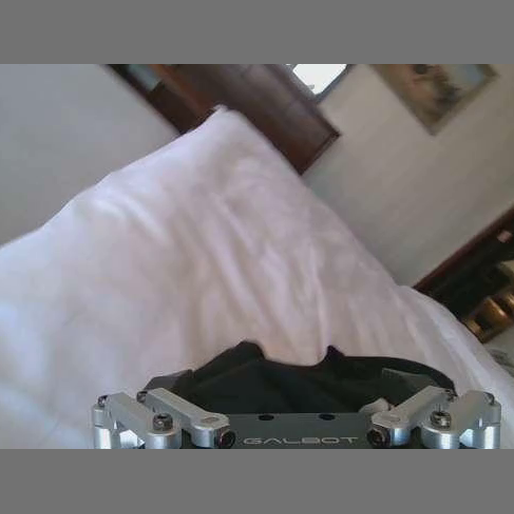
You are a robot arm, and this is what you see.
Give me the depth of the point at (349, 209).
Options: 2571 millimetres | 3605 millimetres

3605 millimetres

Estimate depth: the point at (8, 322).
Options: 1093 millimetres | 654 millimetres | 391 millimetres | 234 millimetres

234 millimetres

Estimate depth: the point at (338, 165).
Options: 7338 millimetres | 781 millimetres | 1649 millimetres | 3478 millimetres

3478 millimetres

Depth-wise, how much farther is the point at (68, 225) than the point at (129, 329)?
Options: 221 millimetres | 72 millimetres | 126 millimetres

72 millimetres

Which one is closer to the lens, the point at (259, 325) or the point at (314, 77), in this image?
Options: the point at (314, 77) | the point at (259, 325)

the point at (259, 325)

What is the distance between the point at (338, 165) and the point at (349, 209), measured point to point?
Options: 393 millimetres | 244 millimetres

393 millimetres

